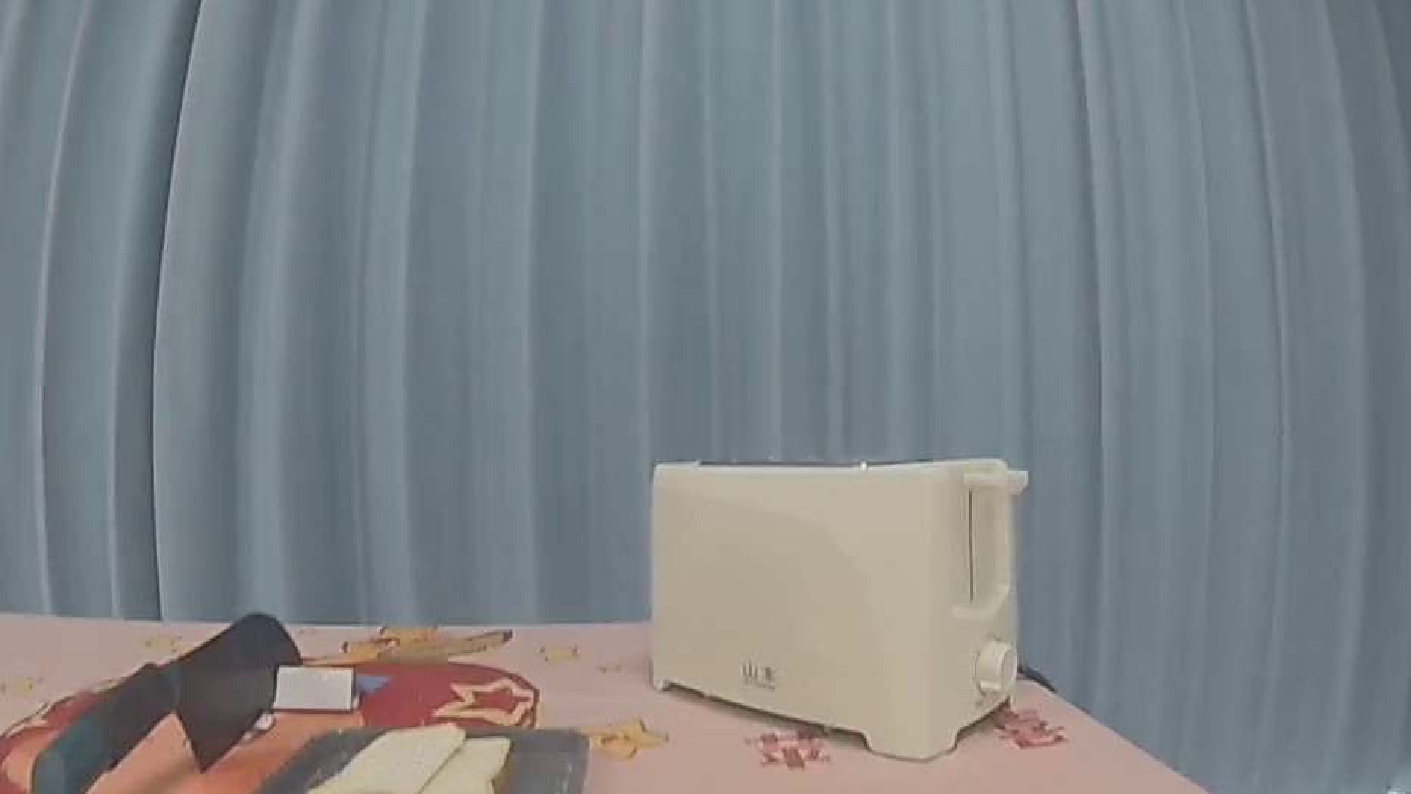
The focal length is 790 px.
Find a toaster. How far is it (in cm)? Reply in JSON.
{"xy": [853, 600], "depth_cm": 41.9}
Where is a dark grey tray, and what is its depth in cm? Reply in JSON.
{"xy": [539, 787], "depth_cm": 35.0}
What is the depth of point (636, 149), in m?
1.19
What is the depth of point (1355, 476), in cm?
138.1
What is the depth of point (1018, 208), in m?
1.27
